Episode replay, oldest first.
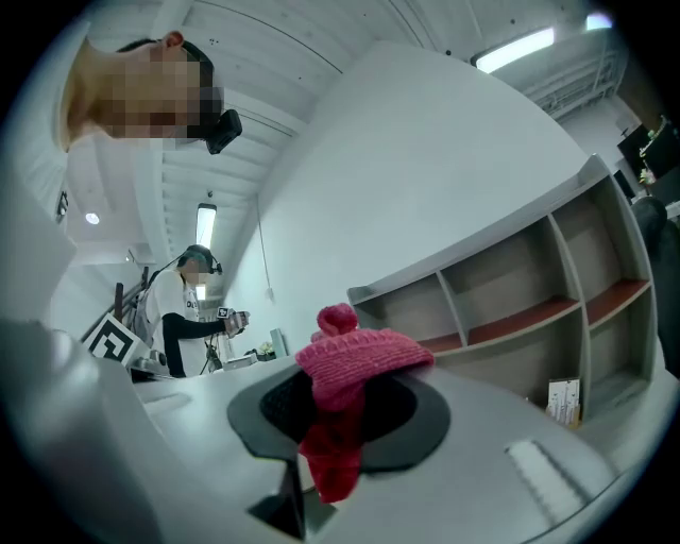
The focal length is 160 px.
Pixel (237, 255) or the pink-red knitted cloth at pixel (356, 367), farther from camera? Pixel (237, 255).
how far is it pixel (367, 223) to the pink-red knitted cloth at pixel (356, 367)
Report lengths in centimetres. 67.8 cm.
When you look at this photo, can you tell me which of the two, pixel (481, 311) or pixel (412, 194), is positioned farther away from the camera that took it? Pixel (412, 194).
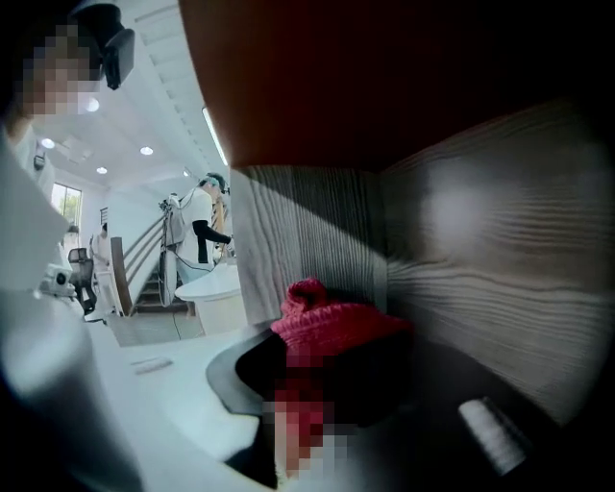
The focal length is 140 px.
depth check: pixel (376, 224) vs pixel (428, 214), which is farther Pixel (376, 224).
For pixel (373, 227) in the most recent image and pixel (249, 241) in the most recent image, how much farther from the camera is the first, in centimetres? 2.6 cm.
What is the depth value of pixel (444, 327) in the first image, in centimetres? 46.5 cm.
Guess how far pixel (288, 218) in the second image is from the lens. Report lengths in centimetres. 10.8 cm.
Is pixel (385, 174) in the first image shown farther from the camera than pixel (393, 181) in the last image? Yes.
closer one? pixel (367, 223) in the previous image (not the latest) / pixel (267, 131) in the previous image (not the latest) Pixel (367, 223) in the previous image (not the latest).
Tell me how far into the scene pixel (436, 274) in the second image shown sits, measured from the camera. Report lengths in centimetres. 8.6 cm.
